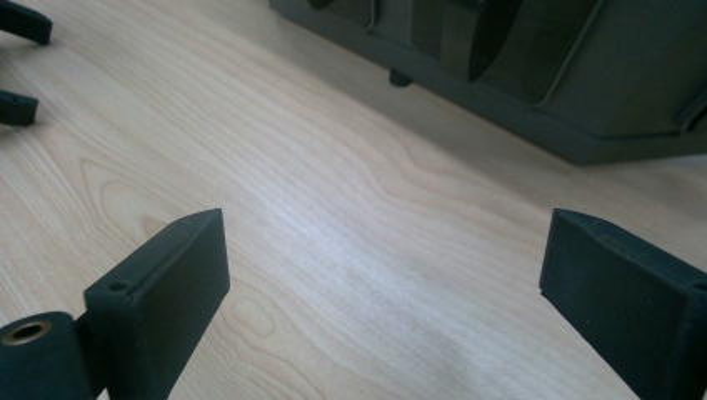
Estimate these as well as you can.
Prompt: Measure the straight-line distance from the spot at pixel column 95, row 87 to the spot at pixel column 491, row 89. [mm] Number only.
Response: 257

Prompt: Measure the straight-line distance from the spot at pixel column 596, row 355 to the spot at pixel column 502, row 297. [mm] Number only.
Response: 40

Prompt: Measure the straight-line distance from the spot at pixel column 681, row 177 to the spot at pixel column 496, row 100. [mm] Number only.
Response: 100

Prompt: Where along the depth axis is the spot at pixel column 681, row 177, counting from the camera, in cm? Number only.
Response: 18.1

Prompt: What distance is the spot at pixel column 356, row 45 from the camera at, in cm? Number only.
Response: 23.4

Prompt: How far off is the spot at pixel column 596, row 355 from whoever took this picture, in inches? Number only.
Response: 5.6

